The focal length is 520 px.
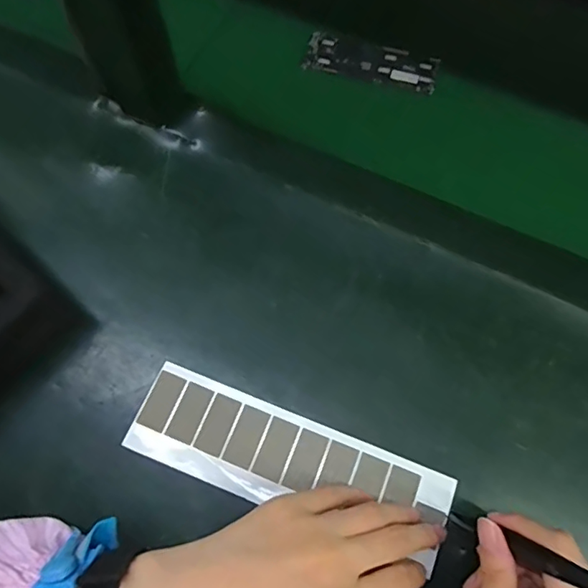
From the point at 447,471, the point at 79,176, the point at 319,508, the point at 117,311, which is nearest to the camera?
the point at 319,508

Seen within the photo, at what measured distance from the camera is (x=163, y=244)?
415 millimetres

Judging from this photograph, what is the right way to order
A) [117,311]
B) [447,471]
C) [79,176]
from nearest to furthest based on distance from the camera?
1. [447,471]
2. [117,311]
3. [79,176]

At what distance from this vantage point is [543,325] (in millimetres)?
379

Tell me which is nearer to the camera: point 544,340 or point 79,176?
point 544,340

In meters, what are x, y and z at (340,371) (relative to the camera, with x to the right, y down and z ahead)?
(0.034, 0.056, 0.379)

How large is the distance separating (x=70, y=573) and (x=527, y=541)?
0.238m

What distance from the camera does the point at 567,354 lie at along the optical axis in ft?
1.218

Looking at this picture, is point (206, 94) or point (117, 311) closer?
point (117, 311)

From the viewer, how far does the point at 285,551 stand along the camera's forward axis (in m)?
0.277

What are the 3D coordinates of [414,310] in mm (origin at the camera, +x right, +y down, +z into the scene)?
(90, 13, 389)

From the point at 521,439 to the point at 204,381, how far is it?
22.7cm

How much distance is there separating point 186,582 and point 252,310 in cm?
18.8

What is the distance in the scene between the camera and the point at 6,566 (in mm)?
277

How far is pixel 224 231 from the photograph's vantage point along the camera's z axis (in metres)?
0.418

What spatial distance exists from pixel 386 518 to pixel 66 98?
0.422 m

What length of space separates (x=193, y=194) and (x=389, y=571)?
30.5 cm

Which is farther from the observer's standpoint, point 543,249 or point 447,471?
point 543,249

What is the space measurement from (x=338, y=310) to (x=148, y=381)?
0.487ft

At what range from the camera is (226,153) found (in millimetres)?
439

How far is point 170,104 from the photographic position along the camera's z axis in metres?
0.448

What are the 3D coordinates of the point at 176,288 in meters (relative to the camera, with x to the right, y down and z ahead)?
(-0.090, -0.004, 0.402)

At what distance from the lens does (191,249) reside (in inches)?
16.29
